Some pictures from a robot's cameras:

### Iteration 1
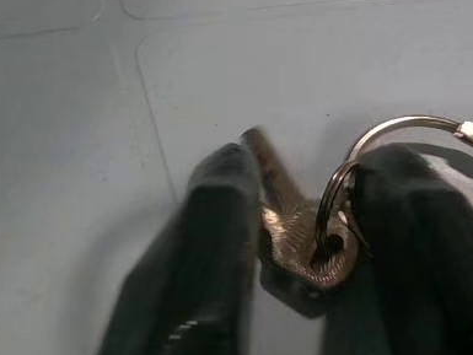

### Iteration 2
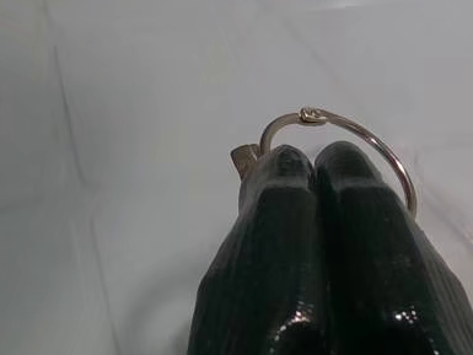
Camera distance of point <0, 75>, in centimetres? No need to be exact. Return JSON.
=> {"estimate_cm": 21}
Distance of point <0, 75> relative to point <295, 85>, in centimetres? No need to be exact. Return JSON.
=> {"estimate_cm": 12}
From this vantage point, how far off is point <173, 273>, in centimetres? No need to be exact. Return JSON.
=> {"estimate_cm": 14}
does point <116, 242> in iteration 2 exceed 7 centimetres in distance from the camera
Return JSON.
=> {"estimate": true}
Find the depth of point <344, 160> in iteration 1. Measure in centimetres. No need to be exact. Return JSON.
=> {"estimate_cm": 10}
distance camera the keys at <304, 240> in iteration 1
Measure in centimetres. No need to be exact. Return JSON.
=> {"estimate_cm": 10}
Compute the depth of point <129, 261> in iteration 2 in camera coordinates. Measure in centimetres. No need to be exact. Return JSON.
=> {"estimate_cm": 15}
